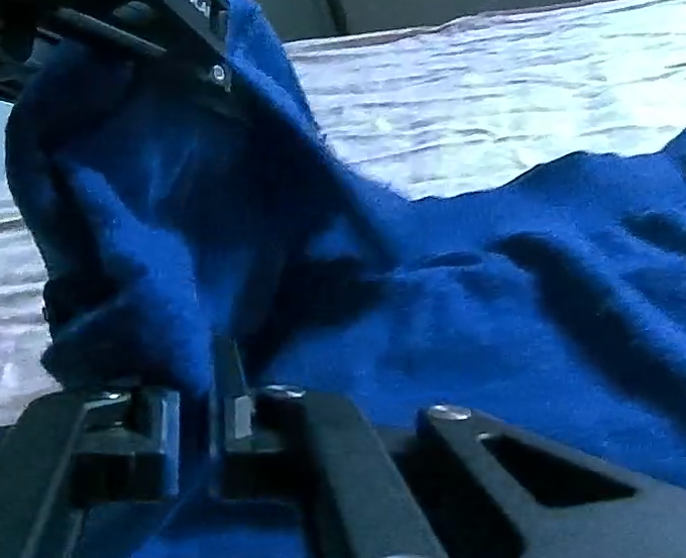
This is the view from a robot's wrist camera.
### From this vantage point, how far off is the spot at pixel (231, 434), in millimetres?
98 millimetres

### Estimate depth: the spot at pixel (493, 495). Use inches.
2.9 inches

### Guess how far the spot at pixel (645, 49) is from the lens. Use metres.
0.510 metres

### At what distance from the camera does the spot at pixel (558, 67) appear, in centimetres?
52.7 centimetres

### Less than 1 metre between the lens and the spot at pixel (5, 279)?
Yes

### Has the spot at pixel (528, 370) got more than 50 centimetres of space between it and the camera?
No

